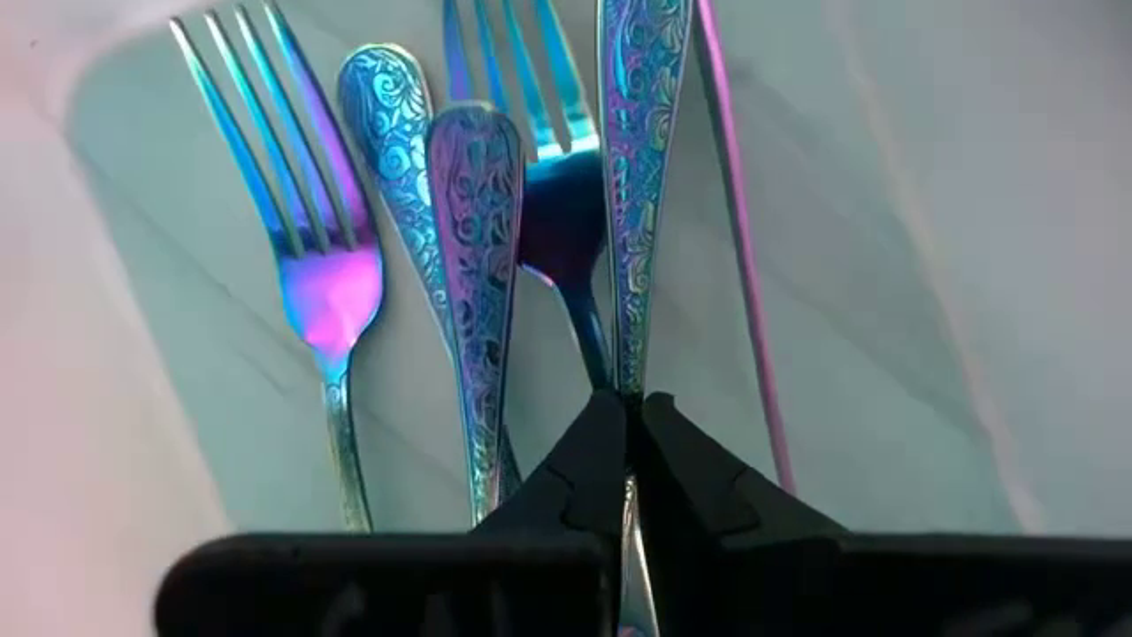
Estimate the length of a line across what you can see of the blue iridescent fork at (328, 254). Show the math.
Physical size ≈ 2.4 cm
Opposite edges: (279, 272), (376, 237)
Apparent size = √((376 - 279)² + (272 - 237)²) = 103 px
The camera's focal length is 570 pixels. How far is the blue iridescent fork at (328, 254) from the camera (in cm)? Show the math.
Depth = focal length · physical size / apparent size = 570 · 2.4 / 103 = 13.3 cm
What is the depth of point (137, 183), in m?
0.13
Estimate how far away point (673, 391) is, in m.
0.12
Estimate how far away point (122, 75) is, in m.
0.13
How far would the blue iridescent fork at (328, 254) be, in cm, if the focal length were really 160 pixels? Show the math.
Depth = focal length · physical size / apparent size = 160 · 2.4 / 103 = 3.7 cm
